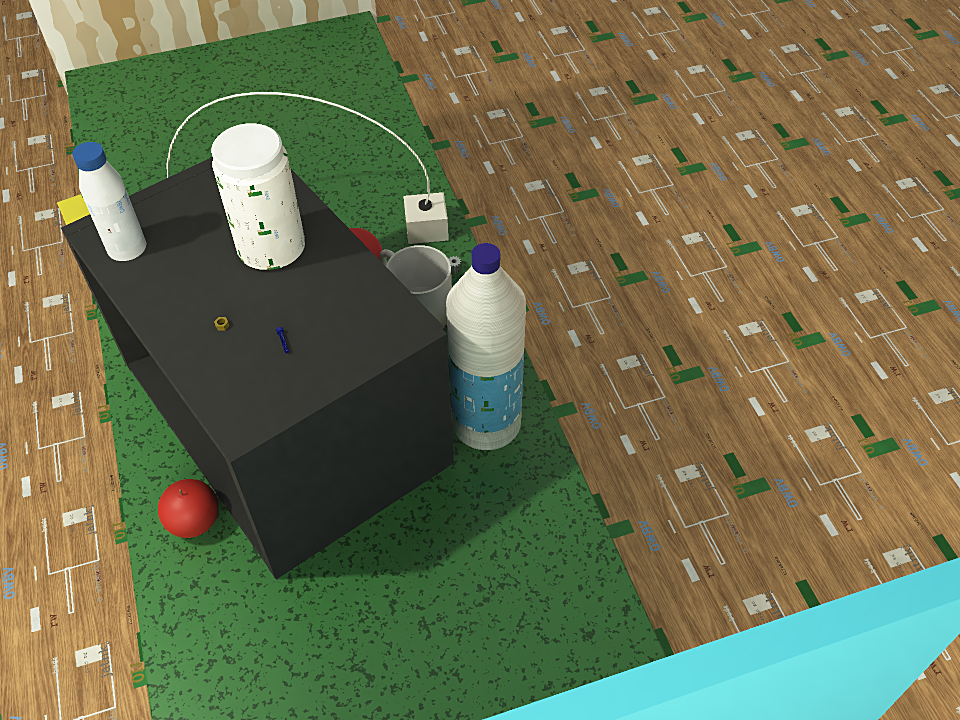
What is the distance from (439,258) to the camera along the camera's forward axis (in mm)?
1367

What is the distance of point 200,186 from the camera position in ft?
3.905

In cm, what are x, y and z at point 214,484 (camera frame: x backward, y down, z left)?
(-122.1, 15.1, 32.1)

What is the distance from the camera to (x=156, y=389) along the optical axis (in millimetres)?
1308

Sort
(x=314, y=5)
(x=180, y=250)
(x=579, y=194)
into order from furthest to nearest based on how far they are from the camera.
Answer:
(x=579, y=194) > (x=314, y=5) > (x=180, y=250)

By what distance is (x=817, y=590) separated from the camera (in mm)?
2067

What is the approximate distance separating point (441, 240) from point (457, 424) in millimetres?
344

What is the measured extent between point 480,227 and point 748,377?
31.90 inches

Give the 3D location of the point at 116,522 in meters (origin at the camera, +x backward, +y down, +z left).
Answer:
(-2.174, 0.350, 0.783)

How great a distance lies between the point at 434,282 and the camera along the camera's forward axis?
1415mm

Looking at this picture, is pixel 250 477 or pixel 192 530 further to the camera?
pixel 192 530

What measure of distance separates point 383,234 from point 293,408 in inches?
21.81

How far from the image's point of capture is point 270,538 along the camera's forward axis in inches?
43.12

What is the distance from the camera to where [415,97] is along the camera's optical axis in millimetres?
3038

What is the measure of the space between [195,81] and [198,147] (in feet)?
0.565

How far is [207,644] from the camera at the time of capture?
111.6cm

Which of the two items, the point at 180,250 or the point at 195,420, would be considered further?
the point at 195,420
